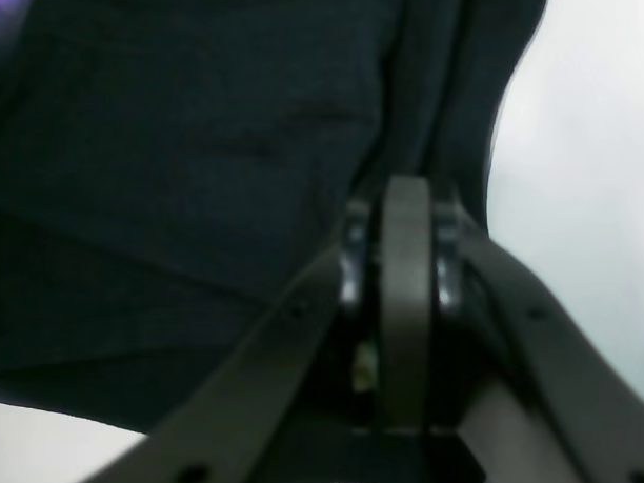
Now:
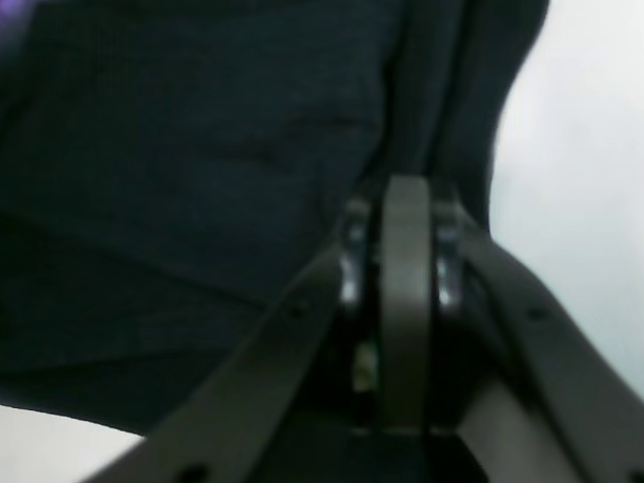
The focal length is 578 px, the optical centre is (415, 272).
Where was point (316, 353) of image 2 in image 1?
on the gripper
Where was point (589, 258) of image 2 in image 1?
[587, 255]
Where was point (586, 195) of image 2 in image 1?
[584, 191]
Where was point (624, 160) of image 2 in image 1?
[623, 156]
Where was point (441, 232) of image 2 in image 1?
on the gripper
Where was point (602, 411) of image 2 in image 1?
on the gripper
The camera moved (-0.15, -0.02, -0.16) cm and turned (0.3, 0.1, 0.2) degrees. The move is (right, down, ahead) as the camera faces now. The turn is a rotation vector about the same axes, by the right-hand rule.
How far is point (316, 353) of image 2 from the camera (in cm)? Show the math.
In image 1: it moves with the camera, so can't triangulate
Estimated depth: about 7.8 cm
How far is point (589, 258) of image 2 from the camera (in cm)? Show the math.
In image 1: (587, 255)
Lens distortion: small
Corrected for the turn = (587, 255) rotated by (-0.3, -0.1, -0.2) degrees = (586, 257)
Shift in x = 586 - 589 = -3 px, too small to triangulate
Estimated depth: about 20.8 cm
